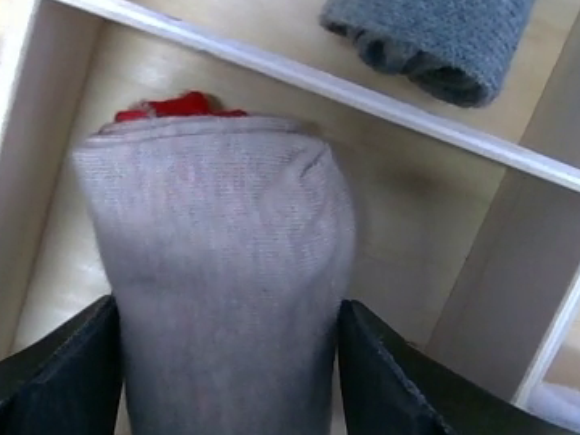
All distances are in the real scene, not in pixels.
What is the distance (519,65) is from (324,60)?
0.047 m

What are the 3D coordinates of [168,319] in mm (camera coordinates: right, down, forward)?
(-24, 20, 124)

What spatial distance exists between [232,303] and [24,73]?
0.057m

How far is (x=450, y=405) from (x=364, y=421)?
0.105 ft

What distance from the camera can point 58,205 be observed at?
0.155m

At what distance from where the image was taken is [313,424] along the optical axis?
13.8 centimetres

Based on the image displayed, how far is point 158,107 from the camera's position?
0.461ft

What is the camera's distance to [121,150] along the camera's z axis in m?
0.118

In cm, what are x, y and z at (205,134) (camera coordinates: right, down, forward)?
(-1.6, -1.6, 11.9)

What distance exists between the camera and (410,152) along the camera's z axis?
0.157m

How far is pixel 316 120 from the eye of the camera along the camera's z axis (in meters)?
0.154

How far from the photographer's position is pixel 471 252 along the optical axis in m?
0.164

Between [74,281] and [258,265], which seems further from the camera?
[74,281]

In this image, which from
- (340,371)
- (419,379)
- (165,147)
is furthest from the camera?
(340,371)

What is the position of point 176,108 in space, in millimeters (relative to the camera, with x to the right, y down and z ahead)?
(-25, -24, 139)

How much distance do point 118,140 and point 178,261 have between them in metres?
0.026

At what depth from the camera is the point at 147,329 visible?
126 millimetres

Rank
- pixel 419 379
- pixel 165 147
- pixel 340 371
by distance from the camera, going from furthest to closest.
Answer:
1. pixel 340 371
2. pixel 165 147
3. pixel 419 379

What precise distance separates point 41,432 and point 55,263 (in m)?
0.077

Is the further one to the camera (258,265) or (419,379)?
(258,265)

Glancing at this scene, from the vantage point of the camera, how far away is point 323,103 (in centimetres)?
15.3

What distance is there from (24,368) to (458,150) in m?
0.111

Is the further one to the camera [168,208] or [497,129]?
[497,129]
